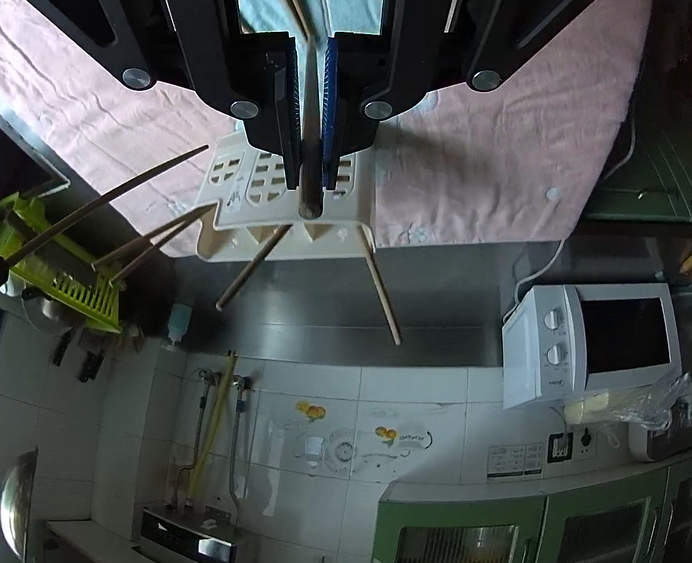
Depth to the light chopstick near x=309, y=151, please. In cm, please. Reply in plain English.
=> I'd say 11.4 centimetres.
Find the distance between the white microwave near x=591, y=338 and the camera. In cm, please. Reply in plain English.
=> The white microwave near x=591, y=338 sits about 60.8 centimetres away.
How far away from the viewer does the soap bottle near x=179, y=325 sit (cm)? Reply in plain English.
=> Roughly 105.1 centimetres.
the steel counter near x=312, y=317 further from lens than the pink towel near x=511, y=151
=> yes
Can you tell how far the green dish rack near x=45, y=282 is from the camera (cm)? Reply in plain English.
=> About 55.7 centimetres.
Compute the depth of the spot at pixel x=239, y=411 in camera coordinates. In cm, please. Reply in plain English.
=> It's roughly 105.6 centimetres from the lens.
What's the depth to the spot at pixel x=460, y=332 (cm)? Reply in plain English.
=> It's about 102.4 centimetres away.
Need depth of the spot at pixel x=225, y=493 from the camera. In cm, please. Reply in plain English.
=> Roughly 95.7 centimetres.
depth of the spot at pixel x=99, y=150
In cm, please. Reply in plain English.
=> Approximately 38.7 centimetres.
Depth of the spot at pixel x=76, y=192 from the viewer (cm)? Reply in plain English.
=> The depth is 51.4 centimetres.
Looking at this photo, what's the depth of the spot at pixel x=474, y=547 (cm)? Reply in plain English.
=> Around 62.1 centimetres.
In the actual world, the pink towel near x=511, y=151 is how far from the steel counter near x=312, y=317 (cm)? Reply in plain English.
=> Around 79.1 centimetres.
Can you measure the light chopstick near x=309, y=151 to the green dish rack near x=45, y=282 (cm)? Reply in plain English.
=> Close to 78.1 centimetres.
